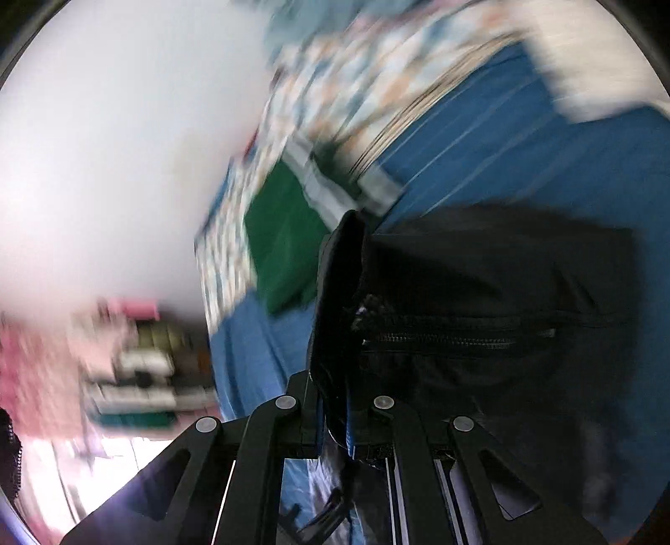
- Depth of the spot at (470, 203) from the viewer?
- The distance between the lens and the spot at (470, 203) is 231 millimeters.
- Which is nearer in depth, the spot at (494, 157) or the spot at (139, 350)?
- In the depth comparison of the spot at (494, 157) and the spot at (139, 350), the closer one is the spot at (494, 157).
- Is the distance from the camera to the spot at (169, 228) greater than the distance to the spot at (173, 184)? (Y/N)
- Y.
